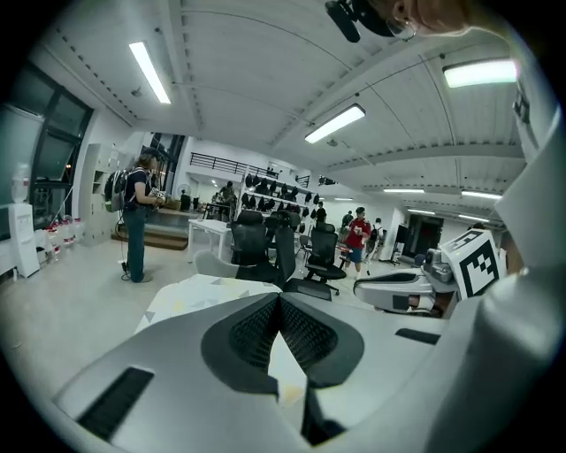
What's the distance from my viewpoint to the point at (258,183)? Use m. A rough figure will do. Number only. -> 2.9
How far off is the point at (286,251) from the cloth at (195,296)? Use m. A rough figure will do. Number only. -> 0.8
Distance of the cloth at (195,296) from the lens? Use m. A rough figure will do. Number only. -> 0.5
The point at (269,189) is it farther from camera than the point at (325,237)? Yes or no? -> yes
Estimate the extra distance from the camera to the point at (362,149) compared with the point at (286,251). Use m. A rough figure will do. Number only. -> 1.3
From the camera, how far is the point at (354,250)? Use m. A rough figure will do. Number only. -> 2.8
